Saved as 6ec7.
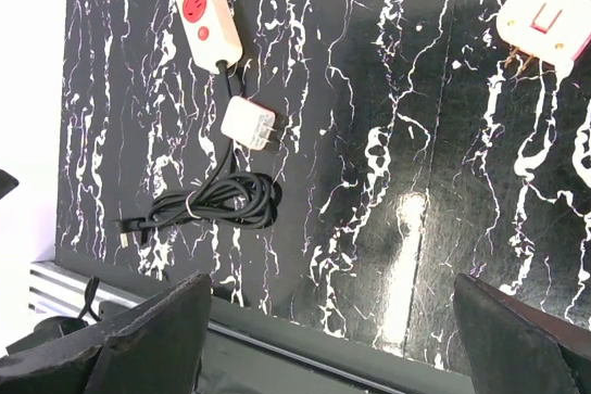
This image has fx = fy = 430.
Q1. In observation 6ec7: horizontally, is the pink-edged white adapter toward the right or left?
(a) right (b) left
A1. a

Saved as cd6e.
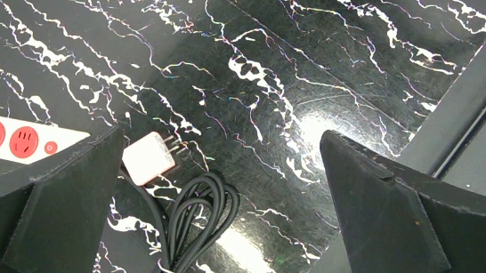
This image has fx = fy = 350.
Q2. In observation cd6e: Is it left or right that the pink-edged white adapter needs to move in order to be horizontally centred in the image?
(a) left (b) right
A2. b

